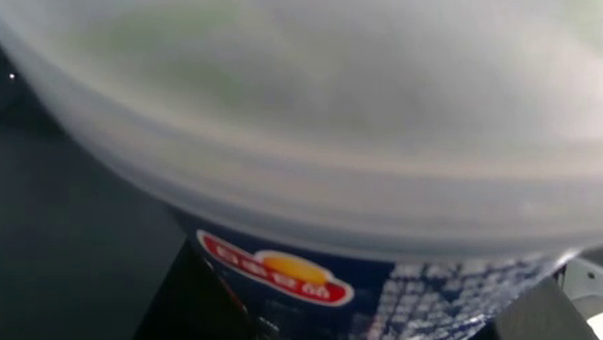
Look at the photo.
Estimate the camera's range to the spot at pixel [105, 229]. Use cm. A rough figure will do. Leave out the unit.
25
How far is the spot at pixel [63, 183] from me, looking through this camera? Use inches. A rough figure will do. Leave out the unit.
10
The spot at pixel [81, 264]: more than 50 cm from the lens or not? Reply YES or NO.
NO
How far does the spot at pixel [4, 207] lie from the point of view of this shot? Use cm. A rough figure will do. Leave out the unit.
25
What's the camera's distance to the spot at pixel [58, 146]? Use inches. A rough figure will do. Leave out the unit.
11
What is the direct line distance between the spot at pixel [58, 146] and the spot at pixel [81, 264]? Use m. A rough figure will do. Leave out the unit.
0.08
